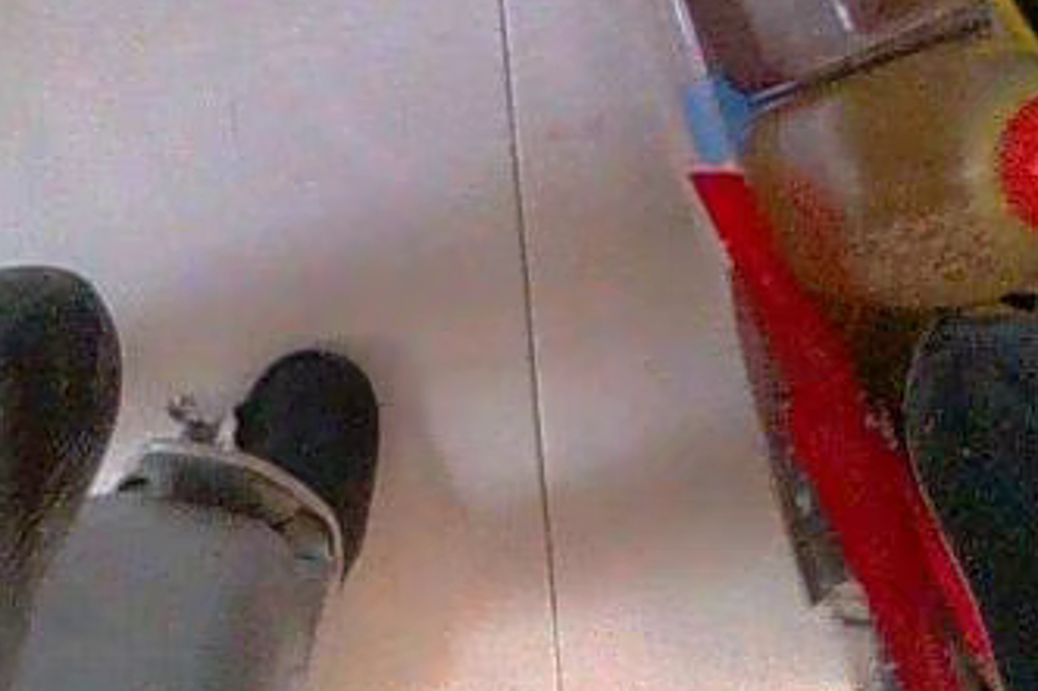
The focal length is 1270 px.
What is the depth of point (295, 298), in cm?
65.5
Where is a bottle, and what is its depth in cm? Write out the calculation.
Location: (927, 182)
Edge pixels: (925, 51), (1016, 288)
Size in pixels = √((1016 - 925)² + (288 - 51)²) = 254 px
Physical size ≈ 6.2 cm
Distance from the camera = focal length × physical size / size in pixels = 1270 × 6.2 / 254 = 31.0 cm
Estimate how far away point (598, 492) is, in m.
0.668
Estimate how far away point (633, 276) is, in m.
0.661
